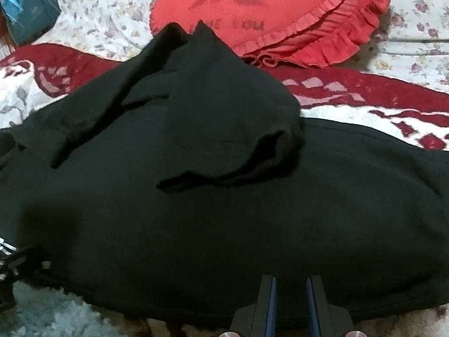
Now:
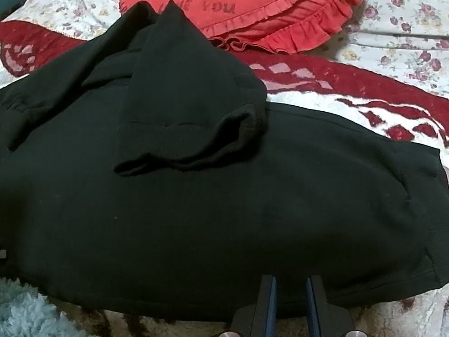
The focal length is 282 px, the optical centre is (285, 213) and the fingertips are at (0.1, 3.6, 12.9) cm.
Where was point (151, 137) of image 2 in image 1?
[192, 155]
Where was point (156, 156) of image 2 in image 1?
[197, 173]
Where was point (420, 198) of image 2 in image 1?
out of view
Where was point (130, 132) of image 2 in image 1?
[172, 150]
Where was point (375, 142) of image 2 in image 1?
[410, 153]
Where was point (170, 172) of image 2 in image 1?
[212, 188]
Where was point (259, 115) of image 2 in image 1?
[294, 131]
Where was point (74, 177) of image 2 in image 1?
[119, 193]
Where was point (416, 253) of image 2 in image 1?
out of view
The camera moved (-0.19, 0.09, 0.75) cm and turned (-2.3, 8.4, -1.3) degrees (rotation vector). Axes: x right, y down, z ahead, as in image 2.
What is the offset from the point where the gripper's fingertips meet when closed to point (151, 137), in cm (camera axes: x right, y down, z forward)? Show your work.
In image 1: (192, 155)
Lens distortion: too large to triangulate
Depth: about 17.1 cm
Right of the camera: about -9.1 cm
Down from the camera: about -5.2 cm
Offset = (right, down, depth) - fingertips = (-9.1, -5.2, 17.1) - (0.1, 3.6, 12.9) = (-9.2, -8.8, 4.2) cm
Between the fingers? no
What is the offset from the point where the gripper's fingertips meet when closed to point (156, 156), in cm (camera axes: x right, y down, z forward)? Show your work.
In image 1: (197, 173)
Lens distortion: too large to triangulate
Depth: about 16.6 cm
Right of the camera: about -8.4 cm
Down from the camera: about -3.7 cm
Offset = (right, down, depth) - fingertips = (-8.4, -3.7, 16.6) - (0.1, 3.6, 12.9) = (-8.5, -7.3, 3.7) cm
Between the fingers? no
